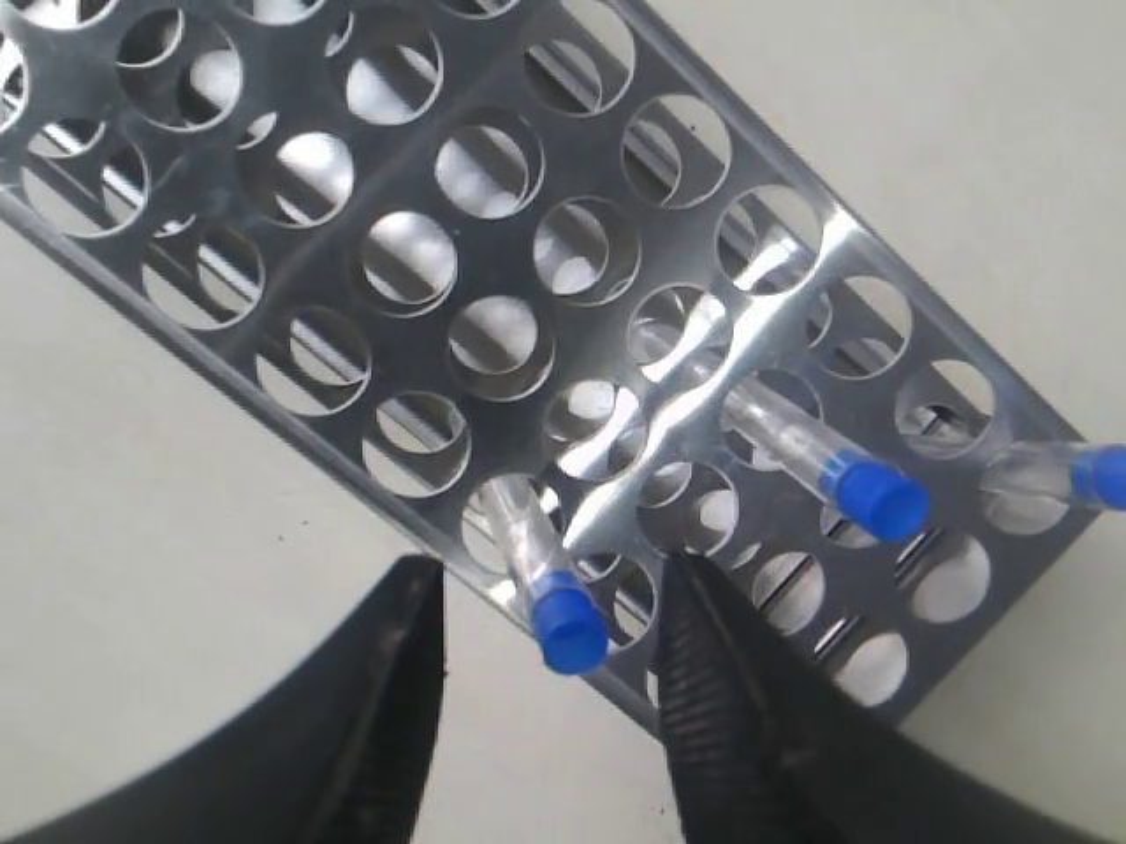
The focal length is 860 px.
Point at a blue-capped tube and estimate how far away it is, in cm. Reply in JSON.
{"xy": [1074, 473], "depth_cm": 16.7}
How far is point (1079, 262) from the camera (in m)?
0.276
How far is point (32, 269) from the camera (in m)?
0.240
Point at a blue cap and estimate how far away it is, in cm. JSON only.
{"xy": [877, 496], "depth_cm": 14.8}
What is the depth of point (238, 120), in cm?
16.3
